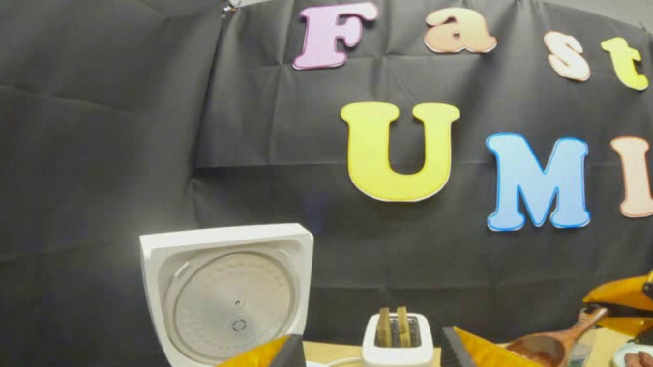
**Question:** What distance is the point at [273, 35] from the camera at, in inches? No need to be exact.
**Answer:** 43in

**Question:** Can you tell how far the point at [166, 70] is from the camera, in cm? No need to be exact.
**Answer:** 92cm

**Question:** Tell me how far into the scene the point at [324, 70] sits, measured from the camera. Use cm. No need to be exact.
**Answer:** 103cm

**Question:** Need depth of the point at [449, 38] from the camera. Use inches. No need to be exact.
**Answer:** 37in

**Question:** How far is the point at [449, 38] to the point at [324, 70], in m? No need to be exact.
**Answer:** 0.47m

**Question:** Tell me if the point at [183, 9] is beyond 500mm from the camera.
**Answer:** yes

